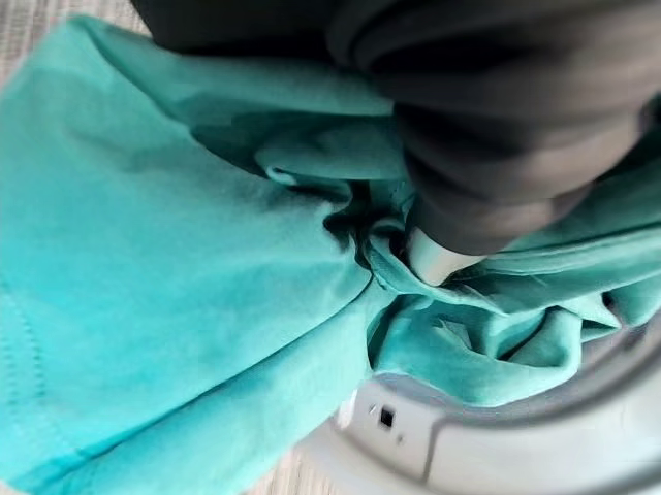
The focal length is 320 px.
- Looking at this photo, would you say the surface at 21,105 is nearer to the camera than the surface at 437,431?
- Yes.
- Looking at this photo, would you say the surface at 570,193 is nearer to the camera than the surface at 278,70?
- Yes.
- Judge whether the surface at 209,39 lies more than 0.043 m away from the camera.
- Yes.
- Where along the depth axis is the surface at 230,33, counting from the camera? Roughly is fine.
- 0.07 m.
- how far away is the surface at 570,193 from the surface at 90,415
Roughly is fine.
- 0.10 m.
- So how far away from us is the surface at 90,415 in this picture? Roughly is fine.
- 0.07 m.
